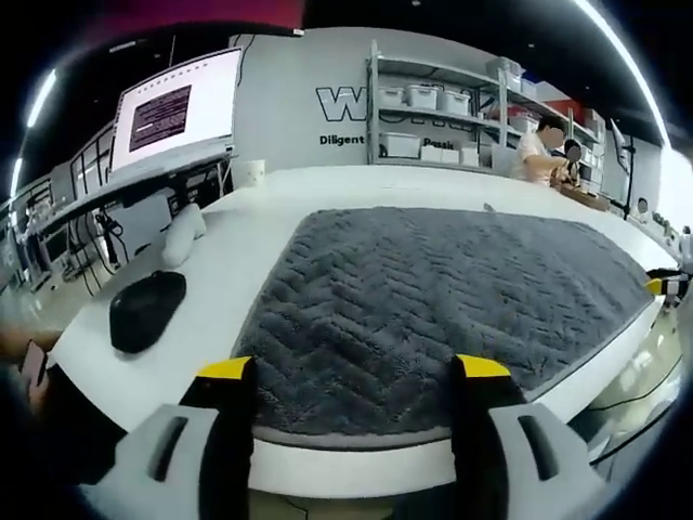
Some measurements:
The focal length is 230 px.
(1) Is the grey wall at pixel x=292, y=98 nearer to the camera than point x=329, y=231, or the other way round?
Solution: Point x=329, y=231
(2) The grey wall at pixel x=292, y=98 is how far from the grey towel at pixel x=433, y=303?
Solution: 2903mm
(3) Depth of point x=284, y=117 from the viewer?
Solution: 2267mm
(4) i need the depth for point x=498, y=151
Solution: 1428mm
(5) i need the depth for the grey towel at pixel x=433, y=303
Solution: 161mm
